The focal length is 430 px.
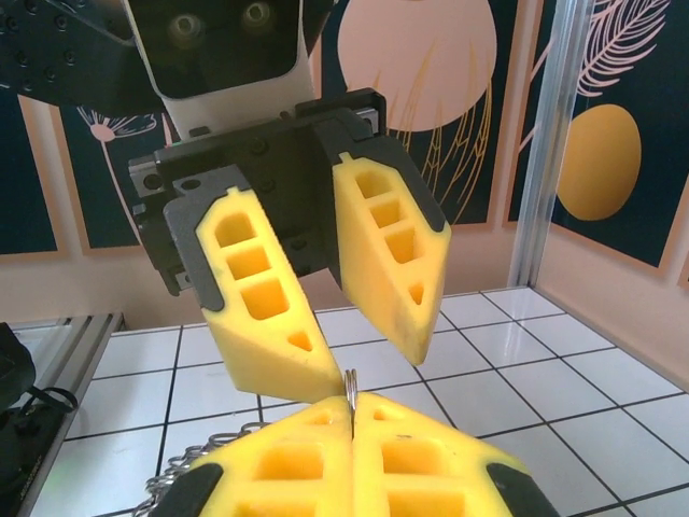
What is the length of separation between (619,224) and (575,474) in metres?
0.397

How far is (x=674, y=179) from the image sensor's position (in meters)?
0.546

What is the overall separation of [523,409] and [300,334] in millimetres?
455

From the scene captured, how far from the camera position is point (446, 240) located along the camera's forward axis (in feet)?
0.409

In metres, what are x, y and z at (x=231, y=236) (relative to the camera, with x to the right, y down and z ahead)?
(-0.033, -0.008, 0.124)

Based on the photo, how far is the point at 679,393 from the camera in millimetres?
505

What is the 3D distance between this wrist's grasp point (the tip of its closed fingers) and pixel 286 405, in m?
0.416

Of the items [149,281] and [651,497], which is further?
[149,281]

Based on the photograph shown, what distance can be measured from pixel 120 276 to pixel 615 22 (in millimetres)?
822

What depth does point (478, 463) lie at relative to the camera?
0.063 metres

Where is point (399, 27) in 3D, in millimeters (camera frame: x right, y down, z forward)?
(82, -345, 620)

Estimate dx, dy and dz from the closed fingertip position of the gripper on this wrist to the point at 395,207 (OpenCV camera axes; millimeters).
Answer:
(14, -51, 38)

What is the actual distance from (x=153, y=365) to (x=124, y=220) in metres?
0.221

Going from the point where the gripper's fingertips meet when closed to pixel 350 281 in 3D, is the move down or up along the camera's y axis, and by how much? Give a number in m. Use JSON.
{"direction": "up", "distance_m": 0.028}

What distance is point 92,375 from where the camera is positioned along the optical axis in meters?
0.527

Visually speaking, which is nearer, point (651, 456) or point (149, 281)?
point (651, 456)

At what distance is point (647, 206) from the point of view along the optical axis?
58.5 cm

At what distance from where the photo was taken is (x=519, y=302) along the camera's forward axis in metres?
0.722

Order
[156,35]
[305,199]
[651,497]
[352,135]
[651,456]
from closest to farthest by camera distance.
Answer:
[156,35] < [352,135] < [305,199] < [651,497] < [651,456]

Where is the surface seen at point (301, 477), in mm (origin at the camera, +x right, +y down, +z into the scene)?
(-7, 37, 73)

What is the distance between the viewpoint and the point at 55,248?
61.1 cm

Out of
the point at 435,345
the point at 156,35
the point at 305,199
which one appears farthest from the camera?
the point at 435,345

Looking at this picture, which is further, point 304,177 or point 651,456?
point 651,456

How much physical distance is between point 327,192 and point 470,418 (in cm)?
40.2

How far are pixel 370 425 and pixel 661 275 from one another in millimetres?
658

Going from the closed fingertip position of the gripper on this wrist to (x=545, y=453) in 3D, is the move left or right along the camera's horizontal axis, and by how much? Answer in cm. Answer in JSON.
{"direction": "right", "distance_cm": 19.9}

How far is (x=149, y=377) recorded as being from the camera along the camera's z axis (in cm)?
52.5
